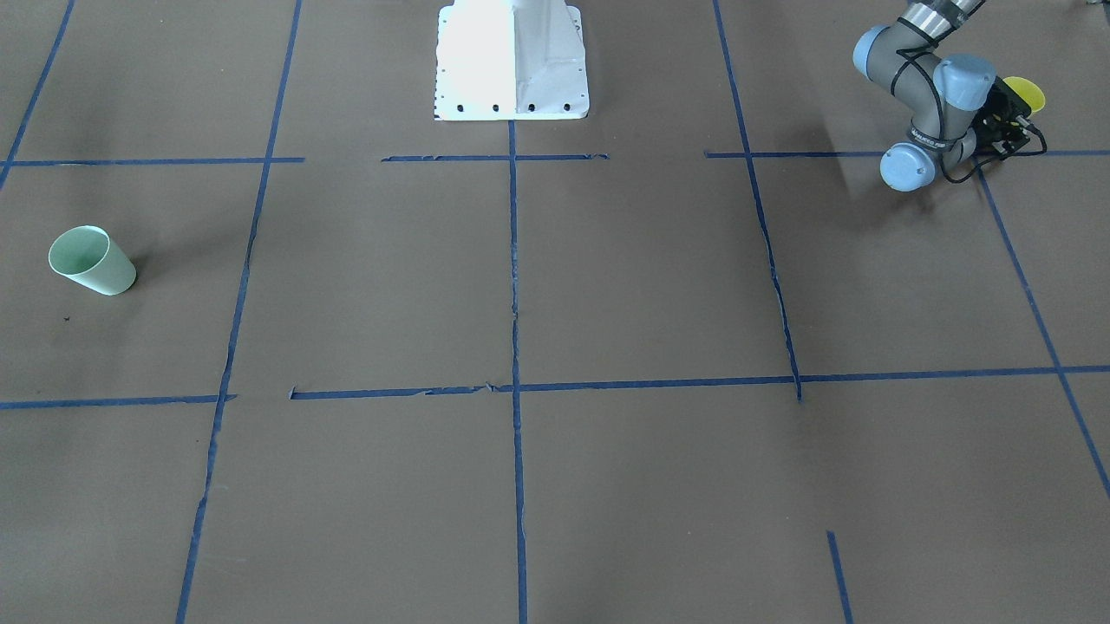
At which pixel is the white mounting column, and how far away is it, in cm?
(497, 60), 99.7 cm
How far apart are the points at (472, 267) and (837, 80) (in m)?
0.763
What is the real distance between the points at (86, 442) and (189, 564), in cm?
22.3
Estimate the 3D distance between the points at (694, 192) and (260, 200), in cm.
69.3
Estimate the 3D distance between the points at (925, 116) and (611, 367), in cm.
58.6
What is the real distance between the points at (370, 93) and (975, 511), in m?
1.119
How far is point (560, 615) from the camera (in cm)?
72.3
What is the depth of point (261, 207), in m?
0.934
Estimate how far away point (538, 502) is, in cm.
77.6
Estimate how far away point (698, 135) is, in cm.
103.2
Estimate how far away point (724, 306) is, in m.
0.906
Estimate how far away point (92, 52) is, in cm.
105.2
